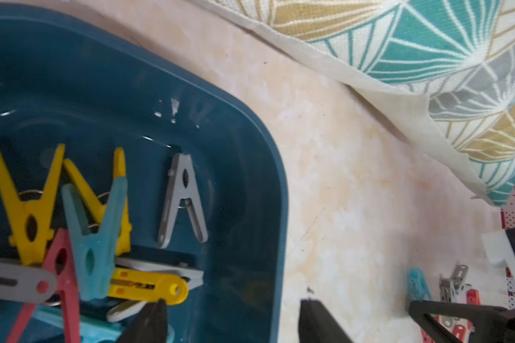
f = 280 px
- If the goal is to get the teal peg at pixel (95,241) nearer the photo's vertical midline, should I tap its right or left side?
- left
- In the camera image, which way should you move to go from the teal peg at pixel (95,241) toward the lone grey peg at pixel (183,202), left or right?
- right
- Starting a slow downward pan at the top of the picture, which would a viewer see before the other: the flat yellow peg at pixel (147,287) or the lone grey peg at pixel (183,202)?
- the lone grey peg
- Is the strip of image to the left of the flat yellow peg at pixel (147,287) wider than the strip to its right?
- no
